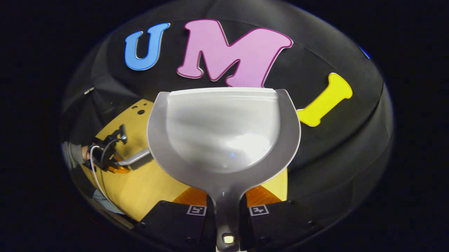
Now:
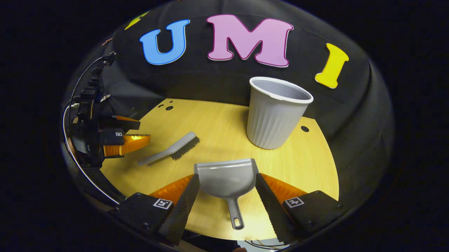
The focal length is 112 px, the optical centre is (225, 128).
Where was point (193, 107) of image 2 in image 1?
hidden
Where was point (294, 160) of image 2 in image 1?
hidden
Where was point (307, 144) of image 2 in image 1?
hidden
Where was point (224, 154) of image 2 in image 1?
hidden
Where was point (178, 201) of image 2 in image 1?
on the gripper
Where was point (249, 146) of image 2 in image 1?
hidden
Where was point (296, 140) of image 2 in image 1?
hidden
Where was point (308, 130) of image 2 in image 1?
hidden
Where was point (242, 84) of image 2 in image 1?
hidden
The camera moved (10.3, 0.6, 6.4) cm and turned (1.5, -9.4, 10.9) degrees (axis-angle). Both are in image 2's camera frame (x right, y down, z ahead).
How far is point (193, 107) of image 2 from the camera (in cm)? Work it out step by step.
Same point in image 1: hidden, so can't triangulate
Depth ~ 57.5 cm
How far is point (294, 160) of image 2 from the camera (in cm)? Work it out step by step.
Same point in image 1: hidden, so can't triangulate
Depth ~ 33.6 cm
